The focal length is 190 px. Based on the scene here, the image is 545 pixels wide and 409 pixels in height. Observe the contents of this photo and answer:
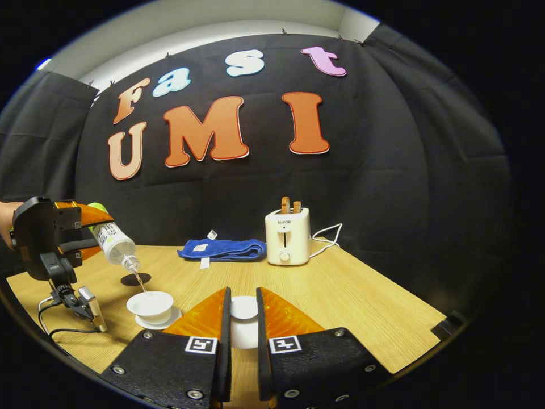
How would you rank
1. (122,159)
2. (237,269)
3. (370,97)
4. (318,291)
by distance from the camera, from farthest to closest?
1. (122,159)
2. (370,97)
3. (237,269)
4. (318,291)

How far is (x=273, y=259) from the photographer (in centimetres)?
48.6

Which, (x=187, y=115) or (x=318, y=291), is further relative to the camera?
(x=187, y=115)

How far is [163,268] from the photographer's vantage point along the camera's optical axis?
1.487ft

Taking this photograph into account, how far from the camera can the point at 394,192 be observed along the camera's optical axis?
1.949 feet

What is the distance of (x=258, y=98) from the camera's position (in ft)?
1.998

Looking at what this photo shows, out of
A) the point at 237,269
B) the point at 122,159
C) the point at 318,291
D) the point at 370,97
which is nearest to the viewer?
the point at 318,291

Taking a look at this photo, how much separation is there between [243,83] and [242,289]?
2.757ft

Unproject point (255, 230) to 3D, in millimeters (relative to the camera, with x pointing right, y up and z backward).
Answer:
(-63, -113, -687)

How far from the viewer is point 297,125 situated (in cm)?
61.2

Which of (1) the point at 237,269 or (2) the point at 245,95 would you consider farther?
(2) the point at 245,95

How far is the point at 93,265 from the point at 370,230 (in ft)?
3.536

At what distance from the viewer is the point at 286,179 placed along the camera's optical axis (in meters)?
0.653

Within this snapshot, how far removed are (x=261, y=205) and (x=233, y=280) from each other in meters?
0.343

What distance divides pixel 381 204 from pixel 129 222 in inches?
44.08

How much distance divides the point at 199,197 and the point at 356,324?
2.225 ft

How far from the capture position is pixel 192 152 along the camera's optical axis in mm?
646

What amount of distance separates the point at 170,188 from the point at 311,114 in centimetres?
65.6

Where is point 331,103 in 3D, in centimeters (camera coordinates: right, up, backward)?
(25.2, 44.8, -58.6)

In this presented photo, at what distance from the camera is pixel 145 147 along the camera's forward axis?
638mm

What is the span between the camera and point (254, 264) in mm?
507

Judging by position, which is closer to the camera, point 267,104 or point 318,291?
point 318,291

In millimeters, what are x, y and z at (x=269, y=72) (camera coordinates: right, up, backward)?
(22, 651, -594)
